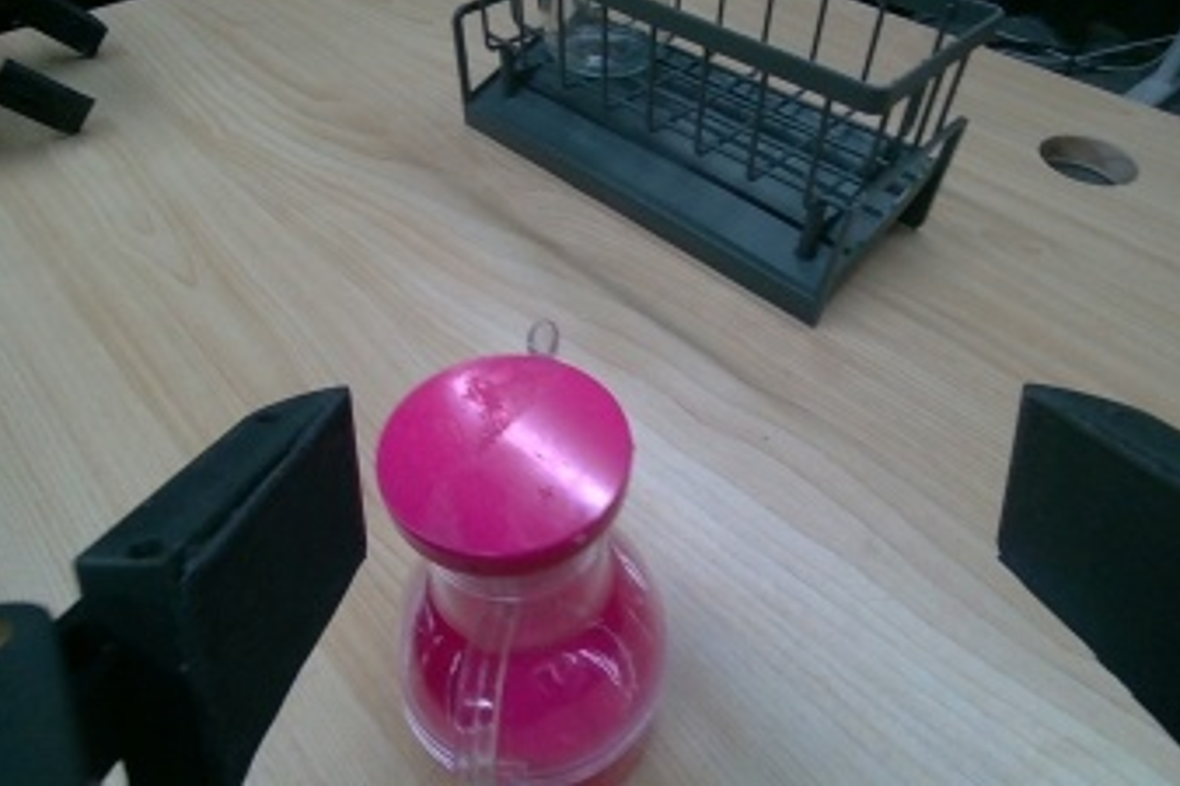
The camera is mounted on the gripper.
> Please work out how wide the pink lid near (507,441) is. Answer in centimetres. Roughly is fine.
4 cm
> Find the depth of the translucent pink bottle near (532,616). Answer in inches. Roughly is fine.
5 in
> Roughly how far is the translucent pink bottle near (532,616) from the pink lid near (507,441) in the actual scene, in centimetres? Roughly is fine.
3 cm
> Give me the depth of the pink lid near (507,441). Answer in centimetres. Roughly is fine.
13 cm
